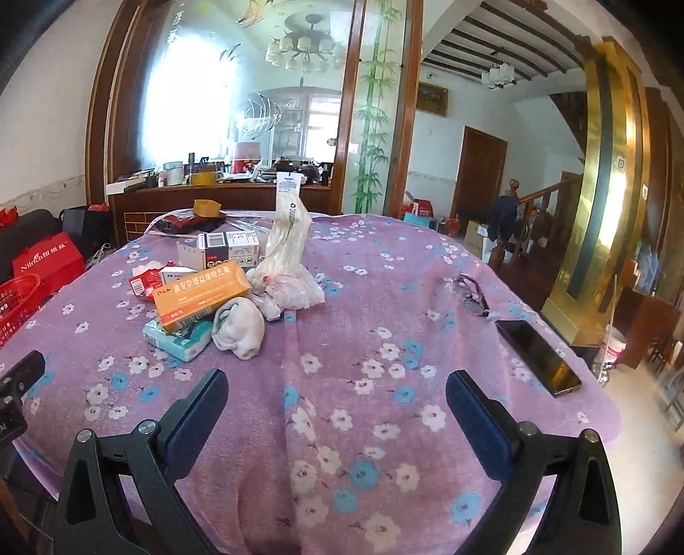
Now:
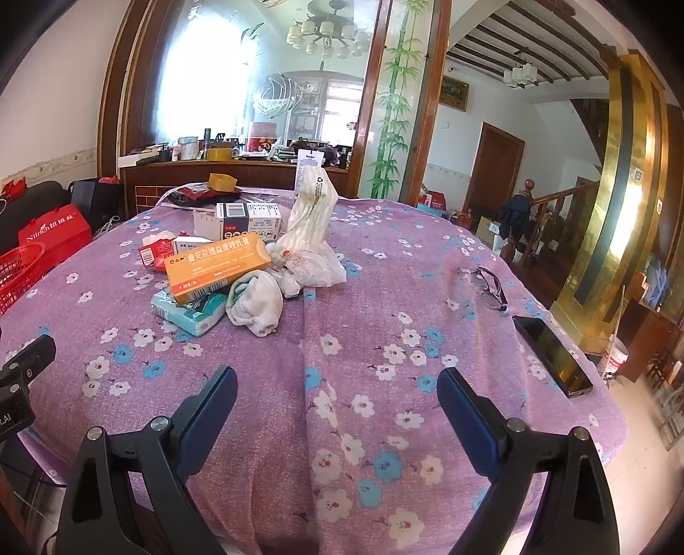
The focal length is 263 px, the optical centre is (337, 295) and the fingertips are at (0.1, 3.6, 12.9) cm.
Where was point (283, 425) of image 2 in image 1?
[265, 440]
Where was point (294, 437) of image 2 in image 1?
[276, 451]
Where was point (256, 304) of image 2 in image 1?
[238, 330]
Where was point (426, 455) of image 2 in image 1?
[402, 464]
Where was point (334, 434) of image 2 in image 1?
[311, 447]
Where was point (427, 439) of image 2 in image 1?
[404, 448]
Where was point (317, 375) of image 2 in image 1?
[295, 393]
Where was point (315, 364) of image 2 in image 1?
[293, 383]
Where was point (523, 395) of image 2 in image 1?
[504, 399]
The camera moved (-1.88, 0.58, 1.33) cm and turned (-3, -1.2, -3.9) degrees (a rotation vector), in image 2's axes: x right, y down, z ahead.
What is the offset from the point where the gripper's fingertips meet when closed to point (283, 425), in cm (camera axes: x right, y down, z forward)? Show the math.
Same point in image 1: (265, 440)
Lens distortion: too large to triangulate
Estimated depth ≈ 15.5 cm
Right of the camera ≈ -3.6 cm
Down from the camera ≈ 8.6 cm
Offset = (right, down, depth) − fingertips = (-3.6, 8.6, 15.5) − (0.1, 3.6, 12.9) = (-3.7, 5.0, 2.6) cm
Would the fingertips close on that exact spot? no
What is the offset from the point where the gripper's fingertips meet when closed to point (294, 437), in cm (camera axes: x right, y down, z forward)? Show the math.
Same point in image 1: (276, 451)
Lens distortion: too large to triangulate
Estimated depth ≈ 14.8 cm
Right of the camera ≈ -2.7 cm
Down from the camera ≈ 9.1 cm
Offset = (right, down, depth) − fingertips = (-2.7, 9.1, 14.8) − (0.1, 3.6, 12.9) = (-2.8, 5.5, 1.9) cm
Would the fingertips close on that exact spot? no
